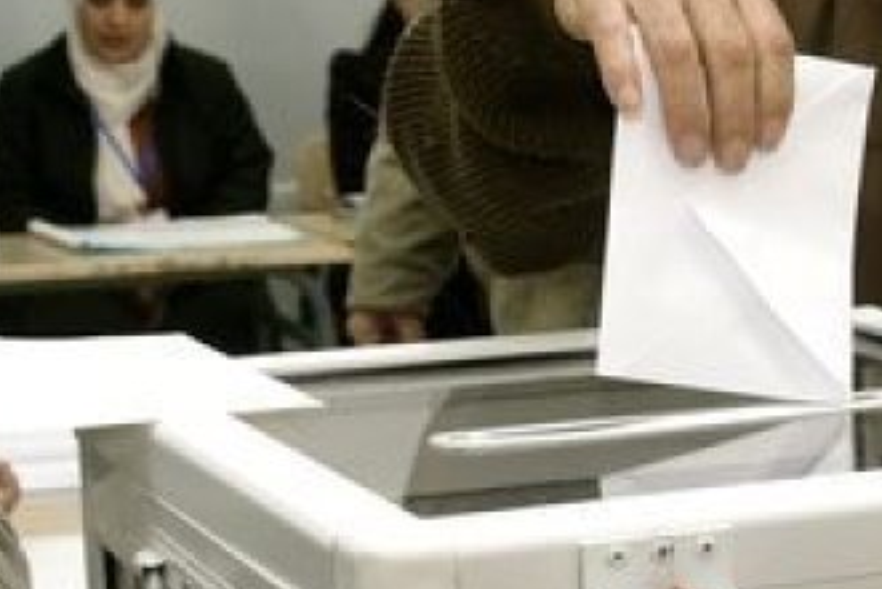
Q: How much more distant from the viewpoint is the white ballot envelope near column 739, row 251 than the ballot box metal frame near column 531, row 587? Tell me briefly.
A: Depth difference is 0.24m.
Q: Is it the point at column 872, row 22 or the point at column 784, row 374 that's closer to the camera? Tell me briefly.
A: The point at column 784, row 374.
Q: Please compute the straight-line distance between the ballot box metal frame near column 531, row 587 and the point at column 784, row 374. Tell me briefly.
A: That's roughly 0.28m.
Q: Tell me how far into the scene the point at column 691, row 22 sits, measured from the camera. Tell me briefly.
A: Maybe 1.80m.
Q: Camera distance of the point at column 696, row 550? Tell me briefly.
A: Depth: 1.60m.
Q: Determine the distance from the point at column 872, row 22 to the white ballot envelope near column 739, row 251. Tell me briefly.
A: They're about 0.40m apart.
